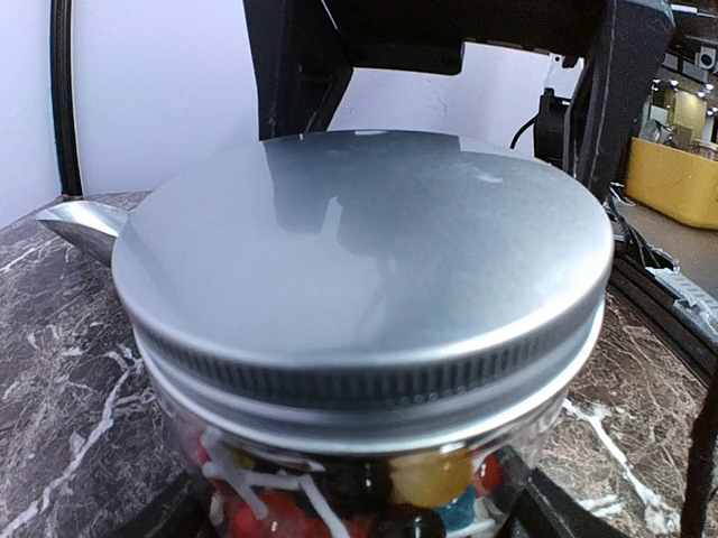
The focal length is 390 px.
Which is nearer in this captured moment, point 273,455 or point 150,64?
point 273,455

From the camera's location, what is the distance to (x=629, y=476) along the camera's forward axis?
0.117 m

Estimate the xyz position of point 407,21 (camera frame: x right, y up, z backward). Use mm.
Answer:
(22, 96, -126)

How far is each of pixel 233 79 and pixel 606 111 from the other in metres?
0.585

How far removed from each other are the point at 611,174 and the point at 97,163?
2.463 ft

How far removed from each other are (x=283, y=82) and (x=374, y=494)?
0.368ft

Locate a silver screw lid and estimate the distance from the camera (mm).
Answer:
(359, 268), 45 mm

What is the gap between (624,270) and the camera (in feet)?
1.008

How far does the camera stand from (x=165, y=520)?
60mm

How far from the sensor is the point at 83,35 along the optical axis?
48.3 centimetres

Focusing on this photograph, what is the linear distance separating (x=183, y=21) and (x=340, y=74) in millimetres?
539

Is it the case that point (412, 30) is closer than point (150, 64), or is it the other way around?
point (412, 30)

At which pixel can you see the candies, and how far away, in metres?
(448, 475), 0.044 metres

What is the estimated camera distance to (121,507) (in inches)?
4.19

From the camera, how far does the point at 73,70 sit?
20.02 inches

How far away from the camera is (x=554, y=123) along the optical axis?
1.137ft

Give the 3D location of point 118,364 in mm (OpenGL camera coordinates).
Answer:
(-126, -51, -180)

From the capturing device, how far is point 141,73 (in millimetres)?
524

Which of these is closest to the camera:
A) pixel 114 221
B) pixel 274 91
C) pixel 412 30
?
pixel 274 91
